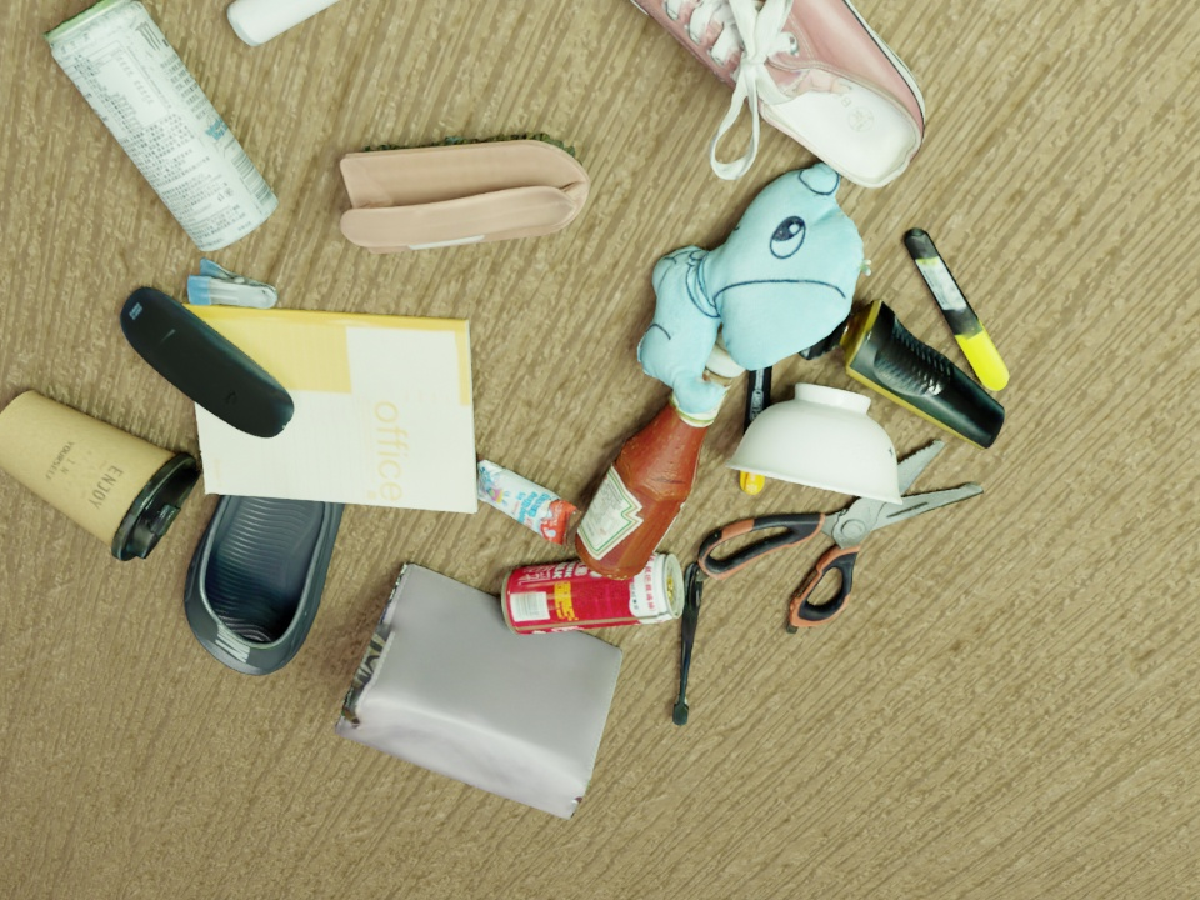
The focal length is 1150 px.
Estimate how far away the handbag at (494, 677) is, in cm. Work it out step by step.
Edges: (366, 648), (602, 737)
Physical span across the view ~ 20.0 cm
Apparent span = sqrt((602 - 366)**2 + (737 - 648)**2) = 252 px
Distance from the camera = focal length * physical span / apparent span = 1150 * 20.0 / 252 = 91.3 cm
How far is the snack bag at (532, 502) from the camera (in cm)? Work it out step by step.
Edges: (476, 472), (569, 527)
Physical span across the view ~ 7.9 cm
Apparent span = sqrt((569 - 476)**2 + (527 - 472)**2) = 108 px
Distance from the camera = focal length * physical span / apparent span = 1150 * 7.9 / 108 = 84.1 cm
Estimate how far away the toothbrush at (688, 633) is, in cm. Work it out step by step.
Edges: (696, 563), (680, 725)
Physical span across the view ~ 13.4 cm
Apparent span = sqrt((696 - 680)**2 + (725 - 563)**2) = 163 px
Distance from the camera = focal length * physical span / apparent span = 1150 * 13.4 / 163 = 94.5 cm
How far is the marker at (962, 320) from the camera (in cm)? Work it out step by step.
Edges: (909, 229), (1001, 389)
Physical span across the view ~ 11.5 cm
Apparent span = sqrt((1001 - 909)**2 + (389 - 229)**2) = 185 px
Distance from the camera = focal length * physical span / apparent span = 1150 * 11.5 / 185 = 71.5 cm
